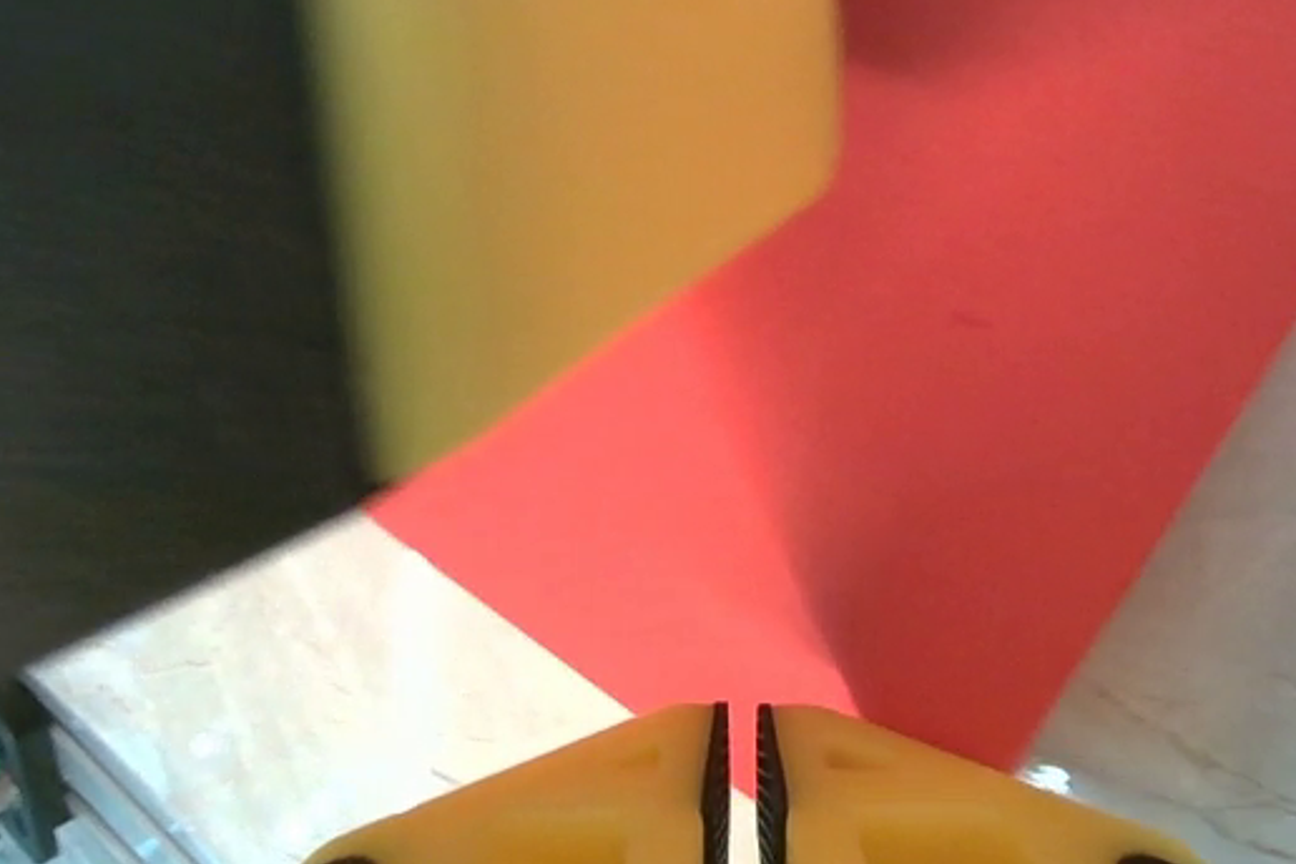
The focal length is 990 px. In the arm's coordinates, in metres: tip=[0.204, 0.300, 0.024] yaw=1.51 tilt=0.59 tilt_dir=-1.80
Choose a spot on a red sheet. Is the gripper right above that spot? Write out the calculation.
Red sheet: at (880, 470)
Where the gripper would land: (816, 672)
Error right in the picture: about 0.006 m
Error up in the picture: about 0.025 m
Picture right, in the arm's axes = (cos(yaw), sin(yaw)) = (cos(1.51), sin(1.51)) = (0.061, 0.998)
Picture up, in the arm's axes = (-sin(yaw), cos(yaw)) = (-0.998, 0.061)
Move = error right * picture right + error up * picture up = 0.006 * (0.061, 0.998) + 0.025 * (-0.998, 0.061) = (-0.025, 0.008) m
Goal = tip + move = (0.204, 0.300) + (-0.025, 0.008) = (0.179, 0.308) m
Length of the move = sqrt((-0.025)^2 + 0.008^2) = 0.026 m
Lined up (within 0.02 m)? 0.026 >= 0.02, so no
